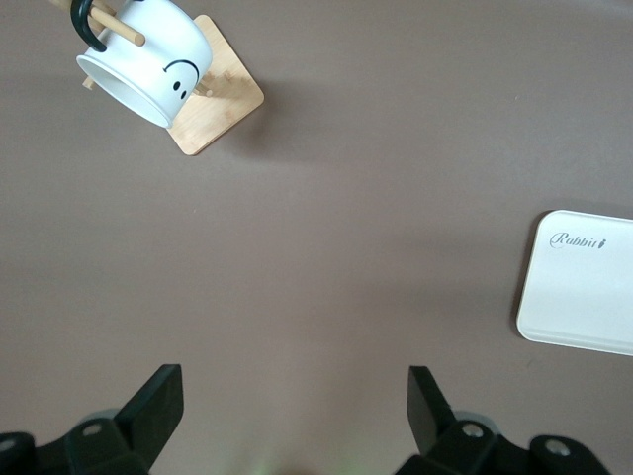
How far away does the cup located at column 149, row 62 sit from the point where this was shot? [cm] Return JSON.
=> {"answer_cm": 33.1}
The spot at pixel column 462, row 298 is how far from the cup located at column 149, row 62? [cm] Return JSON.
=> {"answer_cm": 55.6}
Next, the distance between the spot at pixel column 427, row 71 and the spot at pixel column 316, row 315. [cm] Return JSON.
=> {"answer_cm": 43.2}
